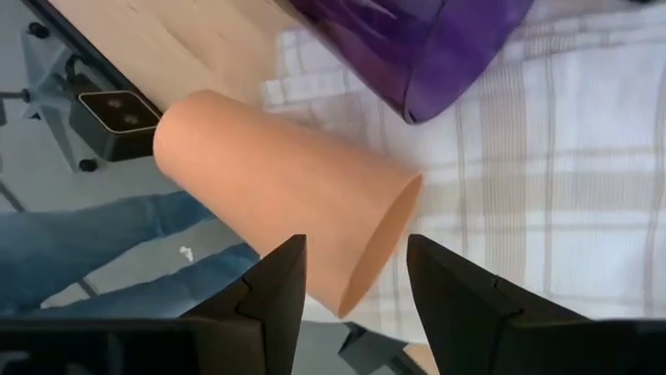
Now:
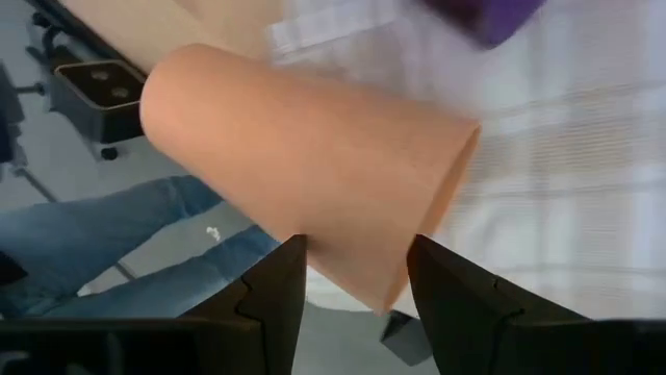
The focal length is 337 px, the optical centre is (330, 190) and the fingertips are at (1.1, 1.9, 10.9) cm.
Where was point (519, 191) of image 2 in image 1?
[448, 226]
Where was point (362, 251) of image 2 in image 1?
[327, 264]
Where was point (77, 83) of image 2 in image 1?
[95, 109]
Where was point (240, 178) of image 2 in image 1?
[234, 200]
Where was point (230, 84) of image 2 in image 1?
[231, 128]
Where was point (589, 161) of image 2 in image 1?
[497, 208]
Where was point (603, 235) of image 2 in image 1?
[508, 265]
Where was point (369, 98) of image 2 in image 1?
[340, 147]
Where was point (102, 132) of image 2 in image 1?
[111, 152]
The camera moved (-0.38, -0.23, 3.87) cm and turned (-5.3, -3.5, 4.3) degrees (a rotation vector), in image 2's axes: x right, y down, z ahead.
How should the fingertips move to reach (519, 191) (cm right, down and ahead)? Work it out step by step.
In image 1: (448, 226)
Lens distortion: small
Without the rotation = (448, 226) rotated by (5.3, 3.5, -4.3) degrees = (472, 185)
Disparity in x = 472 - 519 = -47 px
Pixels from centre = 472 - 330 = 142 px
Depth = (focal length · move right - pixels from centre · move ahead) / disparity = (337 · (-0.38) - 142 · 3.87) / (-47) = (-128.06 - 549.54) / (-47) = -677.6 / (-47) = 14.4 cm
Right of the camera = (x - centre x) · depth / focal length = (519 - 330) · 14.4 / 337 = 8.1 cm
Down from the camera = (y - centre y) · depth / focal length = (191 - 190) · 14.4 / 337 = 0.0 cm
Offset = (right, down, depth) - fingertips = (8.1, 0.0, 14.4) - (1.1, 1.9, 10.9) = (7.0, -1.9, 3.5) cm
If I closed now, would that point be between the fingertips? no
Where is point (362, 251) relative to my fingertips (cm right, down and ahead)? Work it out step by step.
In image 1: (327, 264)
Lens distortion: small
Without the rotation = (327, 264) rotated by (5.3, 3.5, -4.3) degrees = (352, 231)
Disparity in y = 231 - 251 = -20 px
Pixels from centre = 231 - 190 = 41 px
Depth = (focal length · move down - pixels from centre · move ahead) / disparity = (337 · (-0.23) - 41 · 3.87) / (-20) = (-77.51 - 158.67) / (-20) = -236.18 / (-20) = 11.8 cm
Right of the camera = (x - centre x) · depth / focal length = (362 - 330) · 11.8 / 337 = 1.1 cm
Down from the camera = (y - centre y) · depth / focal length = (251 - 190) · 11.8 / 337 = 2.1 cm
Offset = (right, down, depth) - fingertips = (1.1, 2.1, 11.8) - (1.1, 1.9, 10.9) = (0.0, 0.2, 0.9) cm
If I closed now, would that point be between the fingertips? maybe
